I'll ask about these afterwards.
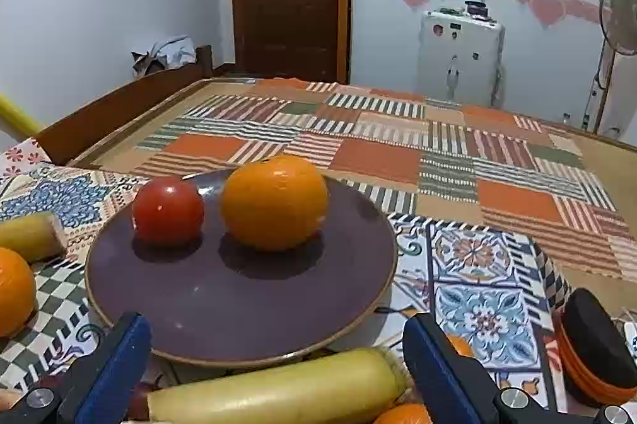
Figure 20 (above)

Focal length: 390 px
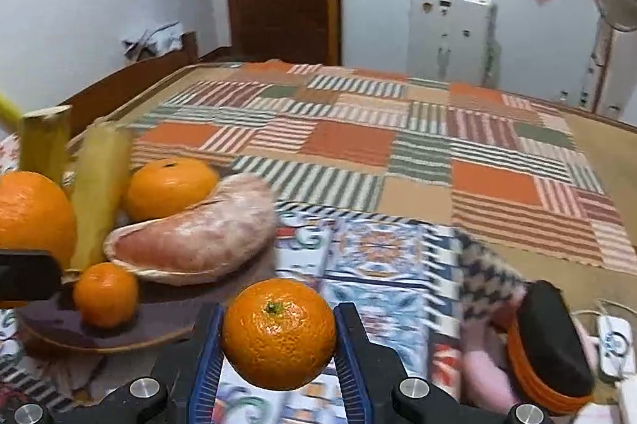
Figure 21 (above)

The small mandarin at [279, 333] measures 32 mm across.
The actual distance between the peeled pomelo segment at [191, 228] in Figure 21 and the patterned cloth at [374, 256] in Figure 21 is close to 123 mm.
